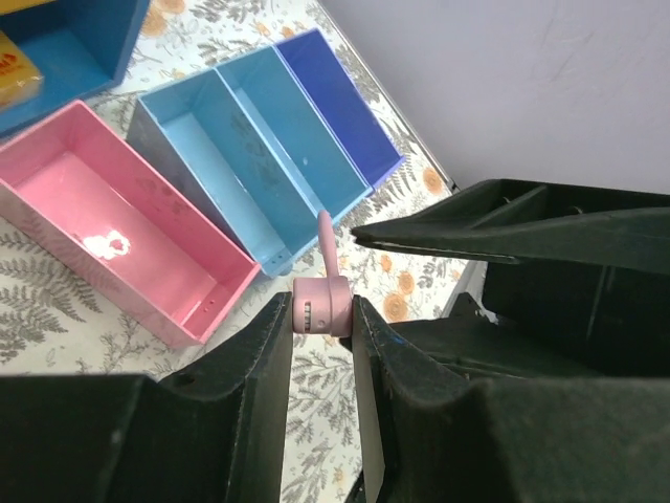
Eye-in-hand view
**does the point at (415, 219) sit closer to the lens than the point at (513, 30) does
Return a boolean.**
true

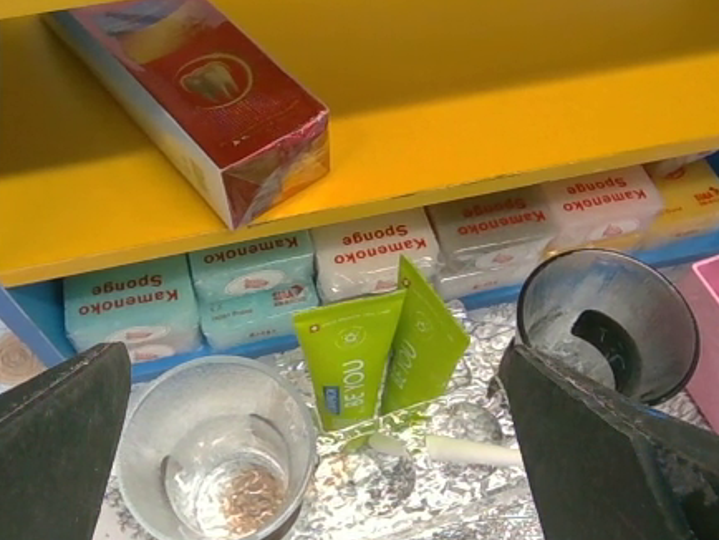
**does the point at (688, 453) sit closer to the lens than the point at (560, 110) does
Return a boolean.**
true

